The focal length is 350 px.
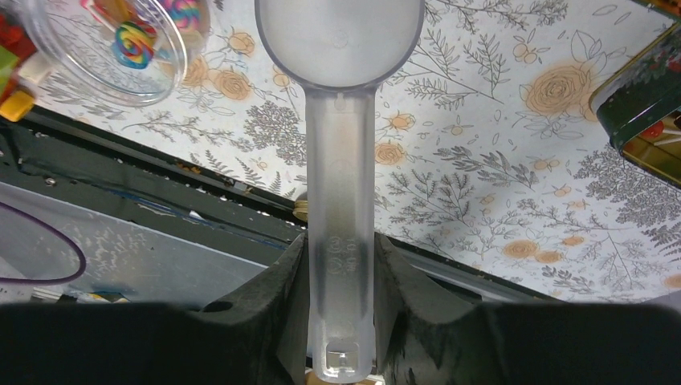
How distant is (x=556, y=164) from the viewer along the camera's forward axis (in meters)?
0.312

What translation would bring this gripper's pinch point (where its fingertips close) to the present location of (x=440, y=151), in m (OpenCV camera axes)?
(0.089, -0.060, 0.166)

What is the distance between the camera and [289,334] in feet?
0.258

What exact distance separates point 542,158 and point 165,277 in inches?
22.68

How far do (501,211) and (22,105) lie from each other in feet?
1.532

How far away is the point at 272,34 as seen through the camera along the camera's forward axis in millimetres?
101

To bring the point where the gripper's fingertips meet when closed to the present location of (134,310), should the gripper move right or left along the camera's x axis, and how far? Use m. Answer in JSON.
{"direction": "left", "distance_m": 0.020}

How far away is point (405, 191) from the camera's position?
0.361 metres

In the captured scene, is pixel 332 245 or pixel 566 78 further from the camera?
pixel 566 78

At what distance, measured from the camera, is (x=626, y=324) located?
32 millimetres

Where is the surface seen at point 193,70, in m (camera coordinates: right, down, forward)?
(-0.122, -0.102, 0.279)

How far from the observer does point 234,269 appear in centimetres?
52.9

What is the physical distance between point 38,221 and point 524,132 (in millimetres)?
592

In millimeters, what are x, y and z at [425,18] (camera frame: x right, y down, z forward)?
(54, -119, 229)

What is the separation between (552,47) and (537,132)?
0.075 metres

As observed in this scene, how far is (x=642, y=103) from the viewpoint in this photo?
0.696 ft

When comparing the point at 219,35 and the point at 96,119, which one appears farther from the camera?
the point at 96,119

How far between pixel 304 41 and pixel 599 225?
40.0 centimetres

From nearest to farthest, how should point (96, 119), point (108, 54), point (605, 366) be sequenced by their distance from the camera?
point (605, 366), point (108, 54), point (96, 119)

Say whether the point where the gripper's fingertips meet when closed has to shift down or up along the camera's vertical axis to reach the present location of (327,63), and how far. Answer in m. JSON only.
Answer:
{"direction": "up", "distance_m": 0.058}

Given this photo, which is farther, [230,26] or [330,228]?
[230,26]

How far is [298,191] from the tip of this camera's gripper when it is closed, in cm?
23.6

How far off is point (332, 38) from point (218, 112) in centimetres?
23.6

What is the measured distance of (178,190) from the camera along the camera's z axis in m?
0.400

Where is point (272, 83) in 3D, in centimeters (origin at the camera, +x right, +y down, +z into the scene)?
(-5.7, -9.2, 28.0)

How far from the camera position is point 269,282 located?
90 mm

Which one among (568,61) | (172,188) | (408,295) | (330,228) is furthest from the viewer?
(172,188)
